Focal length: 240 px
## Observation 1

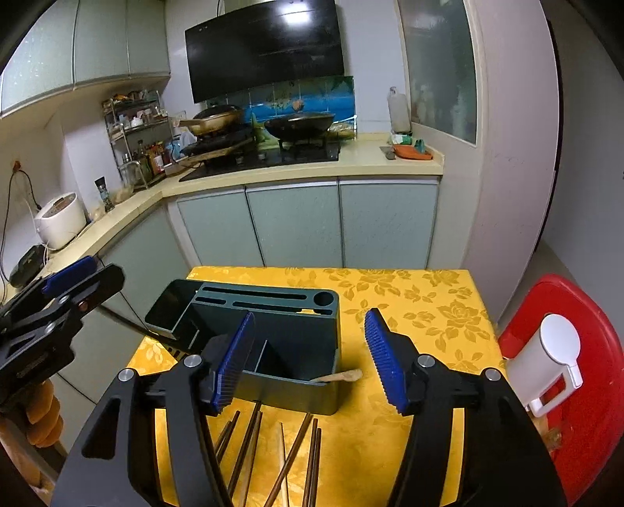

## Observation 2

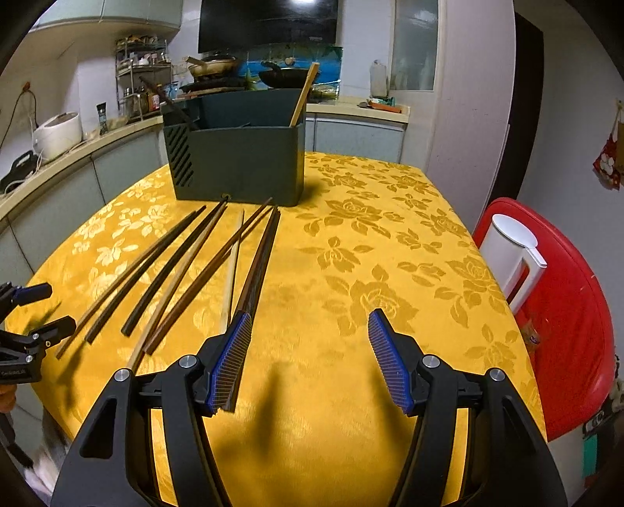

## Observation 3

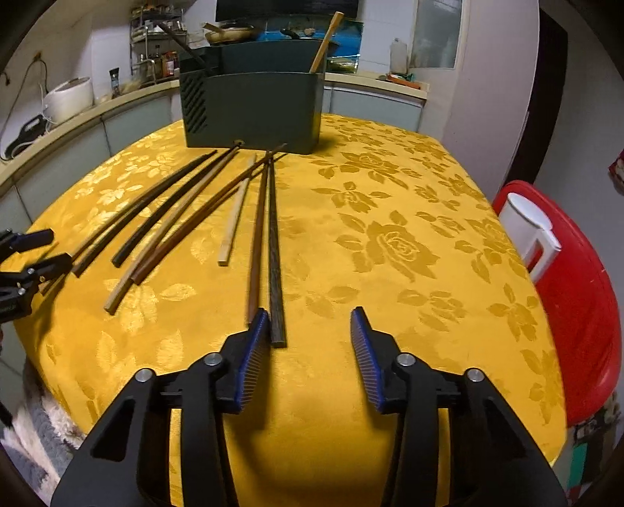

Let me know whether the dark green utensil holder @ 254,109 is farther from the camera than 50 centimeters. no
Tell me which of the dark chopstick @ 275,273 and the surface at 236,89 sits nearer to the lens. the dark chopstick @ 275,273
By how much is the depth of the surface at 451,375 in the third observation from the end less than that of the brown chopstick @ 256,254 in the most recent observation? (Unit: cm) 10.2 centimeters
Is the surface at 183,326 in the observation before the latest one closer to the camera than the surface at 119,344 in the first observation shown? yes
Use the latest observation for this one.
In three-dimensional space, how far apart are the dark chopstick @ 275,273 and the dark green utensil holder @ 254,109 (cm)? approx. 24.3 centimeters
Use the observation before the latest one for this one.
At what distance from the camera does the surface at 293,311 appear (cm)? approx. 19.6 centimeters
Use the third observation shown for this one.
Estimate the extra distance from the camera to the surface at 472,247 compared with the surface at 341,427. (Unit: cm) approx. 10.3 centimeters
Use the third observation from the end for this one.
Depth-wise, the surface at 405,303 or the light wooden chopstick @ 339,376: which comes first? the light wooden chopstick @ 339,376
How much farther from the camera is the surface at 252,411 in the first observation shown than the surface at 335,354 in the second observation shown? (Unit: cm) 10.9 centimeters
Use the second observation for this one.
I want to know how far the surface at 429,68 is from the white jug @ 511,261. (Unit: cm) approx. 71.0 centimeters
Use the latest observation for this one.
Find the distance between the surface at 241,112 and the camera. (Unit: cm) approx. 27.6 centimeters
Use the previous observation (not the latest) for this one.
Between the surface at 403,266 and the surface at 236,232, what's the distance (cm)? approx. 19.7 centimeters
